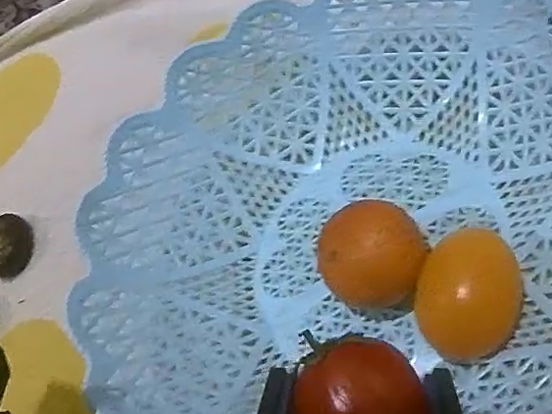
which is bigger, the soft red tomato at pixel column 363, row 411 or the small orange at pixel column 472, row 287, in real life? the small orange
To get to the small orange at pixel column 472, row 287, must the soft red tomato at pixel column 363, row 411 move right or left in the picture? right
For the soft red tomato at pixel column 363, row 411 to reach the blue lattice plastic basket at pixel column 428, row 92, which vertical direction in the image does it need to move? up
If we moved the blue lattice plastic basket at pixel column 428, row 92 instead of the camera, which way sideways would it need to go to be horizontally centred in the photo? left
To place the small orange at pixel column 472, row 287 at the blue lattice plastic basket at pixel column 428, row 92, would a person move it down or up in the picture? up
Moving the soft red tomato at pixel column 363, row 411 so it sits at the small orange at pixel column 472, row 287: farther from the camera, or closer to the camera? farther
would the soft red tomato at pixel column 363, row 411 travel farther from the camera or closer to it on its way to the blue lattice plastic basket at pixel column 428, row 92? farther
